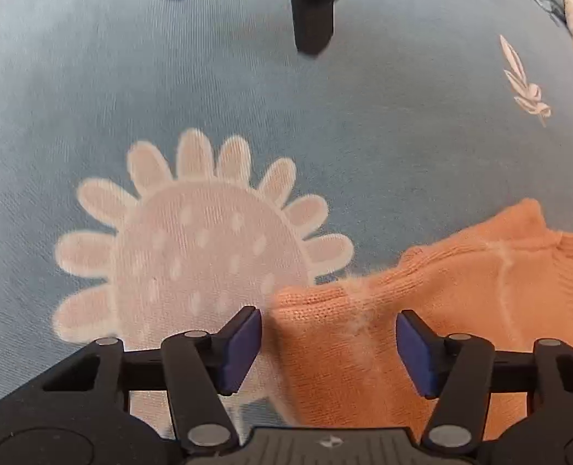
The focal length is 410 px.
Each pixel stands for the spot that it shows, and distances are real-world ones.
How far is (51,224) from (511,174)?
0.33m

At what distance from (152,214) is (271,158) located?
0.07 m

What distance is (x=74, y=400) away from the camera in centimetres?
6.2

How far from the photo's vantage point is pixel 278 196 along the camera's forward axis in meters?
0.21

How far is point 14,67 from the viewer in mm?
183

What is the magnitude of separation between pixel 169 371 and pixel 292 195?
5.86 inches

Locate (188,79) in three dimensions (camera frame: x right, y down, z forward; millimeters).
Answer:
(-58, -88, 222)

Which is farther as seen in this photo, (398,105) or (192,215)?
(398,105)

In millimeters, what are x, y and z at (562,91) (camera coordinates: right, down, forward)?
(368, -192, 436)

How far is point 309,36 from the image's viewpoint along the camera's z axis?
107mm

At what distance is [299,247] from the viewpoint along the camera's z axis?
20.7cm

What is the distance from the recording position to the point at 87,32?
0.21 meters

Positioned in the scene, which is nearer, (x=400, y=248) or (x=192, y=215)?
(x=192, y=215)

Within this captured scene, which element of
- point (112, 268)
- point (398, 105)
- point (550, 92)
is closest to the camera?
point (112, 268)

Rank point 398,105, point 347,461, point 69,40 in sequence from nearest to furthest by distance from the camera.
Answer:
point 347,461 < point 69,40 < point 398,105

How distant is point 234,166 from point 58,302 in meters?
0.11

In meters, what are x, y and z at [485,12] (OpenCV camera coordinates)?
(0.248, -0.285, 0.426)

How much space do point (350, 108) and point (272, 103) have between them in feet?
0.18

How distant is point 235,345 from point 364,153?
0.563 ft

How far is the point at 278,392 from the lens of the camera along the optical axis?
156 millimetres

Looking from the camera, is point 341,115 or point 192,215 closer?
point 192,215

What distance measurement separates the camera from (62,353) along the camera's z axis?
149 mm

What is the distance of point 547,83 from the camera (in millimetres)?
420
